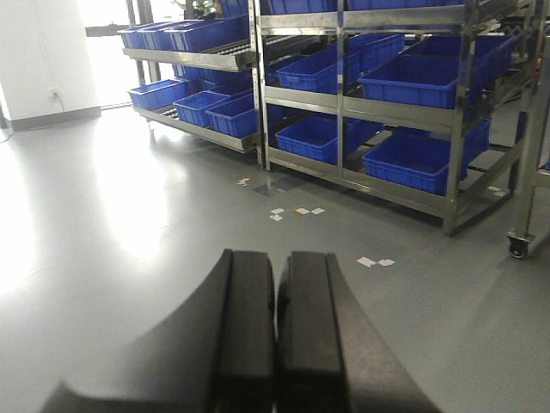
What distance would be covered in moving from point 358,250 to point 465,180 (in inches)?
25.86

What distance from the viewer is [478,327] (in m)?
1.358

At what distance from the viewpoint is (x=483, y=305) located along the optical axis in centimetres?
145.2

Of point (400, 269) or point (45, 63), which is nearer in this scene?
point (400, 269)

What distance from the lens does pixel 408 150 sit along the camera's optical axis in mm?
2243

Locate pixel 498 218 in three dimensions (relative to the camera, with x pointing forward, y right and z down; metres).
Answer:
(2.023, 1.096, 0.146)

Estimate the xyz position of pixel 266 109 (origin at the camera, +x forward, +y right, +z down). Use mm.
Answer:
(2638, 8, -487)

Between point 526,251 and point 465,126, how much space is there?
0.542 meters

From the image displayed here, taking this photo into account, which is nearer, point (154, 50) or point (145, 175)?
point (145, 175)

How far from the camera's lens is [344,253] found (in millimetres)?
1811

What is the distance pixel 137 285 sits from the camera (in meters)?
1.675

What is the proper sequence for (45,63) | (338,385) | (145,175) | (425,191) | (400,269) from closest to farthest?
1. (338,385)
2. (400,269)
3. (425,191)
4. (145,175)
5. (45,63)

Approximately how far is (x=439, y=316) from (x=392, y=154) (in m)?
1.043

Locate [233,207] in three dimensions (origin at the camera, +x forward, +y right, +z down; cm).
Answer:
(229.0, -17.4, 10.7)

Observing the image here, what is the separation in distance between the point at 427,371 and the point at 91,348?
1.022m

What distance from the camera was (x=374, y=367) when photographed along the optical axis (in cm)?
7.1

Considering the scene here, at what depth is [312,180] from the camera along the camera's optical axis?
2594 millimetres

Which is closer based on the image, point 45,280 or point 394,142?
point 45,280

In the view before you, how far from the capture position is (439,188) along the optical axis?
6.174 feet

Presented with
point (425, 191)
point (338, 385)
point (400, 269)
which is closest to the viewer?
point (338, 385)

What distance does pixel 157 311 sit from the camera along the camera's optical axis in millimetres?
1519

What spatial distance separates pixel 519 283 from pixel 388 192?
688 millimetres

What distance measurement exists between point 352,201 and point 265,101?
0.824m
